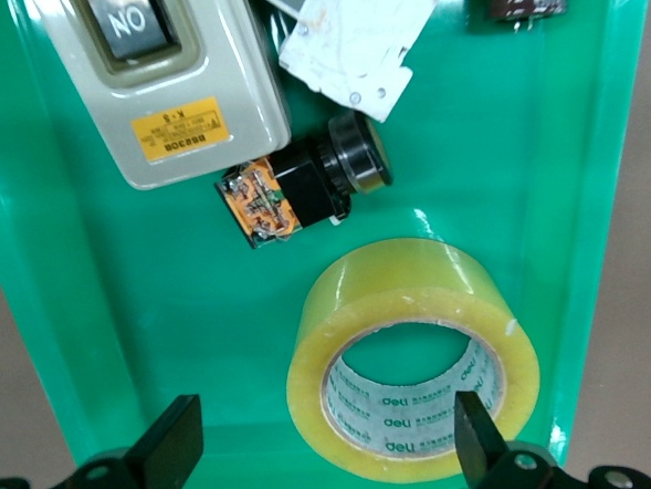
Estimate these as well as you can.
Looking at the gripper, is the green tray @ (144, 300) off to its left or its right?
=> left
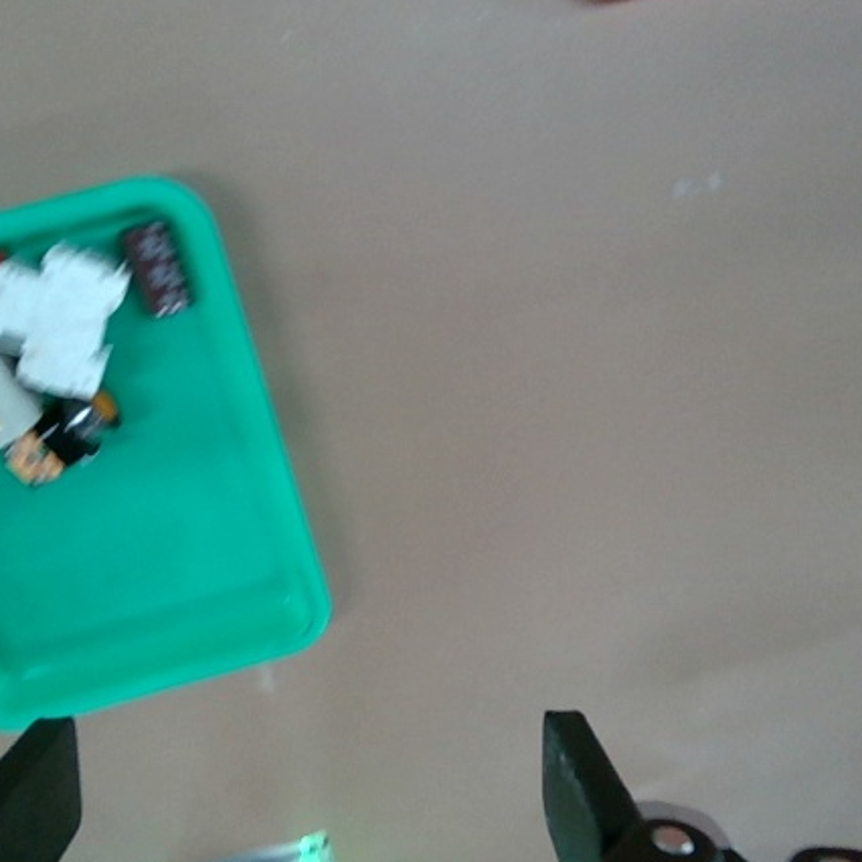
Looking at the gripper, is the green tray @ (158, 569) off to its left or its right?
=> left
